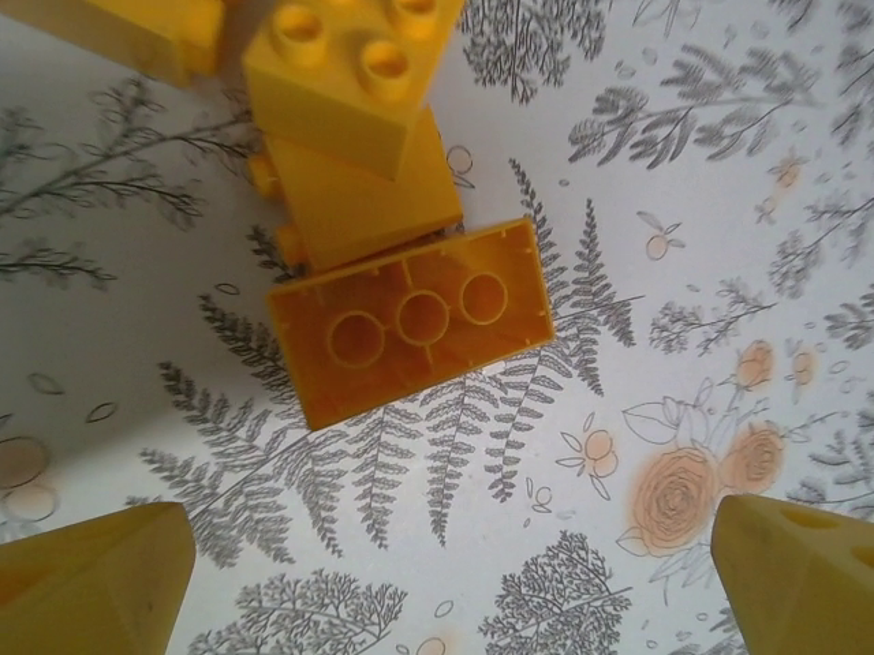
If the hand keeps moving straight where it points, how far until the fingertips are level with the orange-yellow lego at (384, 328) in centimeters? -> Approximately 4.0 centimetres.
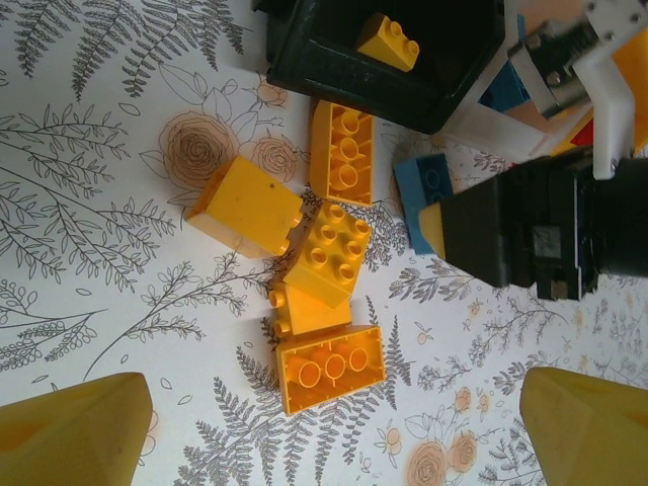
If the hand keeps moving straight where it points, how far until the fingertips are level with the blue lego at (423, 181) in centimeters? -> Approximately 18.1 centimetres.
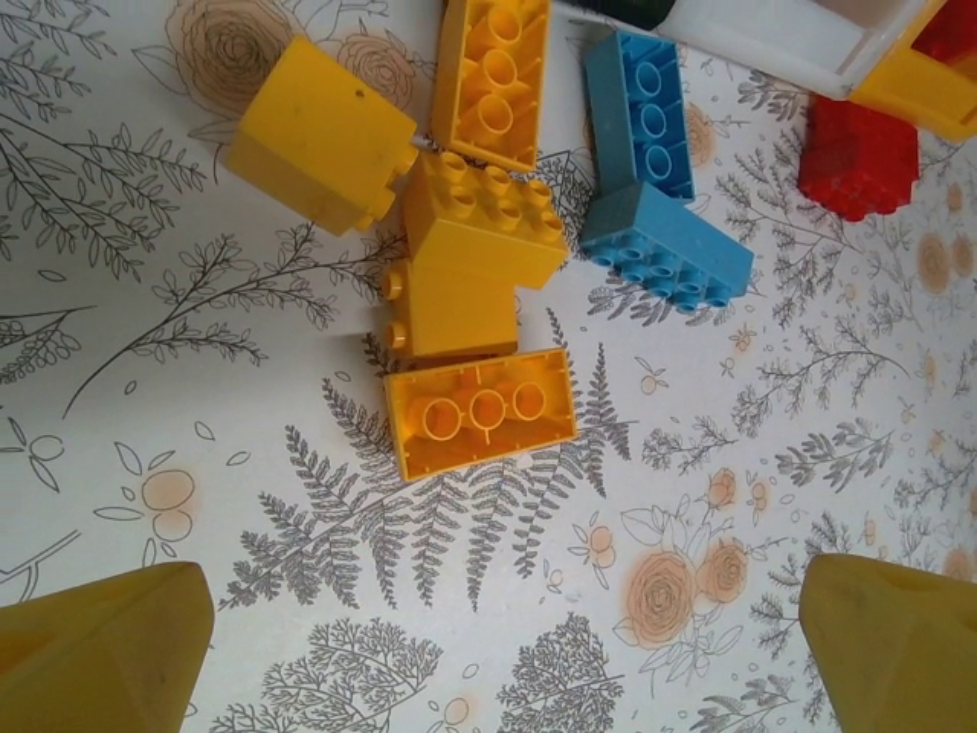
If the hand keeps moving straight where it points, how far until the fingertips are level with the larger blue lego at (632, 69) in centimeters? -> Approximately 18.4 centimetres.
